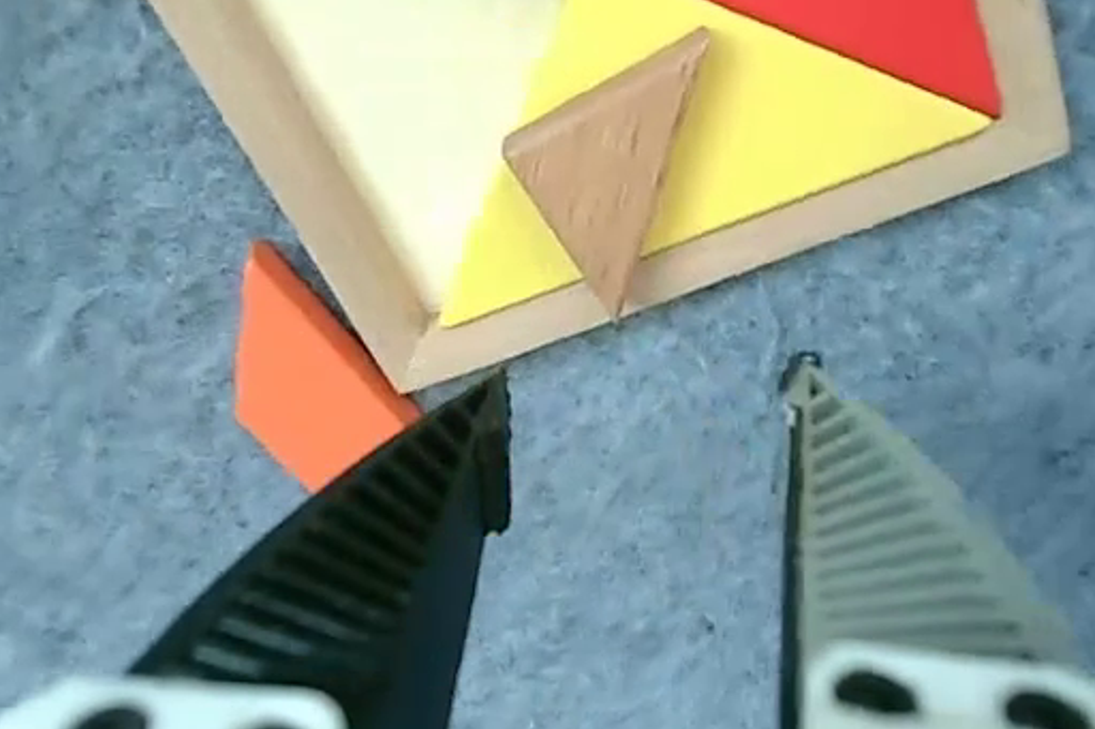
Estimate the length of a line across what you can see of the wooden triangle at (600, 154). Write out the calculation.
True size: about 2.2 cm
Endpoints: (520, 130), (663, 174)
Apparent size = sqrt((663 - 520)^2 + (174 - 130)^2) = 150 px
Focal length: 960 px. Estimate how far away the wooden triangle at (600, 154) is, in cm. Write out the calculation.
Distance from the camera = focal length * true size / apparent size = 960 * 2.2 / 150 = 14.1 cm
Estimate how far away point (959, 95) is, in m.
0.146
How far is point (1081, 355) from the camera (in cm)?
17.7
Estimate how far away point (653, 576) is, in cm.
20.4
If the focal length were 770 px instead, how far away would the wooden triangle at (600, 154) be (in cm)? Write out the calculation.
Distance from the camera = focal length * true size / apparent size = 770 * 2.2 / 150 = 11.3 cm
